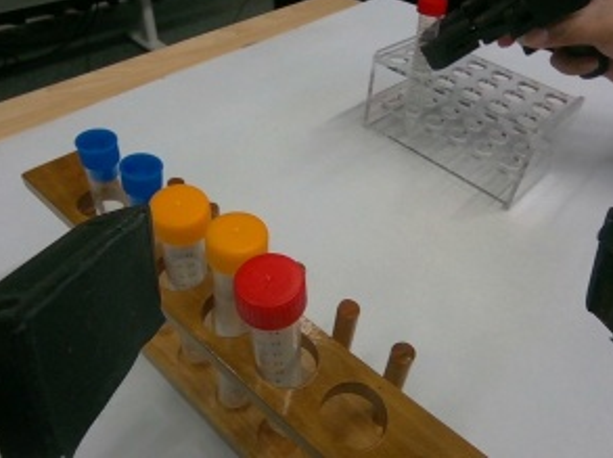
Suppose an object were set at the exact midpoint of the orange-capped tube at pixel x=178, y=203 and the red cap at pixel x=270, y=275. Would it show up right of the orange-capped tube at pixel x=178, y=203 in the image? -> yes
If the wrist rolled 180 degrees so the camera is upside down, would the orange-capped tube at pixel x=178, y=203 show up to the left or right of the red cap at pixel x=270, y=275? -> right
